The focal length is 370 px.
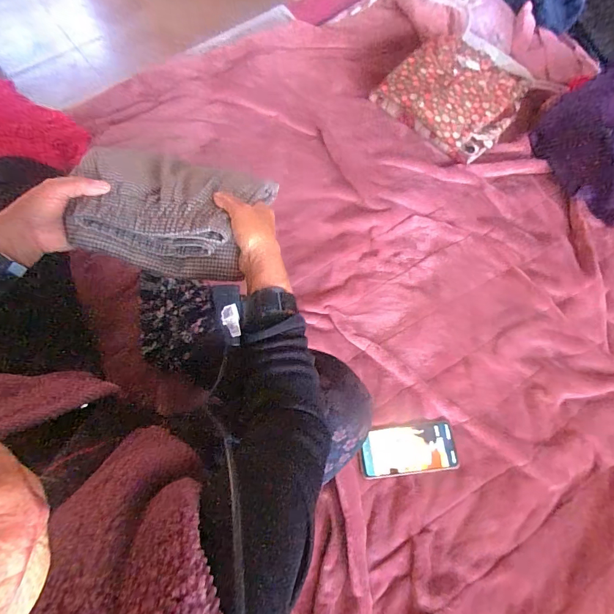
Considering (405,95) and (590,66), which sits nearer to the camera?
(405,95)

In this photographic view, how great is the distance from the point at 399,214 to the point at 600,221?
41.5 cm

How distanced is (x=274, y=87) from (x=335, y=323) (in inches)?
23.19

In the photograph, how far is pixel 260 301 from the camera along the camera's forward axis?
405 mm

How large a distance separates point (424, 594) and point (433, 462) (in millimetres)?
184

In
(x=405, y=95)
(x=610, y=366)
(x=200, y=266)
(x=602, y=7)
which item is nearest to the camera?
(x=200, y=266)

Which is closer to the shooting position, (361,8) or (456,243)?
(456,243)

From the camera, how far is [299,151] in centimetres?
81.8

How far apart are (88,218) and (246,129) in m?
0.528

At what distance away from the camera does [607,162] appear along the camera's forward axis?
727 millimetres

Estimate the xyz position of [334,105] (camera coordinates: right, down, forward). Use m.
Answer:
(0.065, -0.472, 0.858)

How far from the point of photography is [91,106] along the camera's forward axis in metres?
0.816

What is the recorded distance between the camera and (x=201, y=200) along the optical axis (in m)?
0.457

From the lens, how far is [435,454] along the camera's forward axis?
62.4cm

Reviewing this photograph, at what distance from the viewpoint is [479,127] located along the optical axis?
30.79 inches

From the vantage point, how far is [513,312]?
702 millimetres

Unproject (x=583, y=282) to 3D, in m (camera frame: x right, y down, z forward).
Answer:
(0.534, -0.047, 0.709)

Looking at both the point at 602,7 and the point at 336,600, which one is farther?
the point at 602,7

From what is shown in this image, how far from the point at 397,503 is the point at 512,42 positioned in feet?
3.497

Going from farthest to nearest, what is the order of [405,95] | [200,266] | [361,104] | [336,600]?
[361,104]
[405,95]
[336,600]
[200,266]

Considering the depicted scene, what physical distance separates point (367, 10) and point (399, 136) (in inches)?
15.74

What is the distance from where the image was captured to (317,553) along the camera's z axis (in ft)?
1.900

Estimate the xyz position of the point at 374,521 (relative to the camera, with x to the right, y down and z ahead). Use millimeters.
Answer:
(107, 340, 582)
